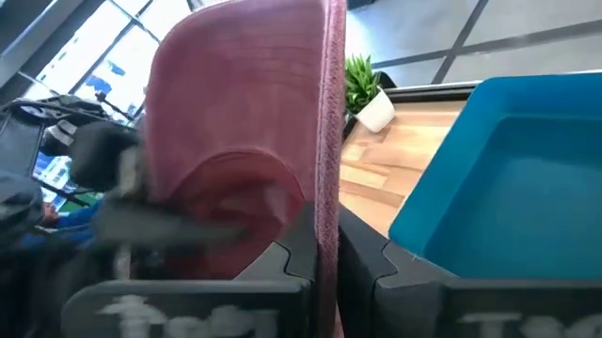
[request] In the actual world, the teal bin at column 508, row 178 is how far from pixel column 500, row 201?
[reply] around 0.1 ft
[request] depth from camera for the teal bin at column 508, row 178
[reply] around 1.2 ft
[request] Could you estimate how far pixel column 99, row 76 is from the camera?
[reply] around 10.8 ft
[request] Could you work out the distance between pixel column 78, row 35 and pixel column 405, row 192?
[reply] around 12.9 ft
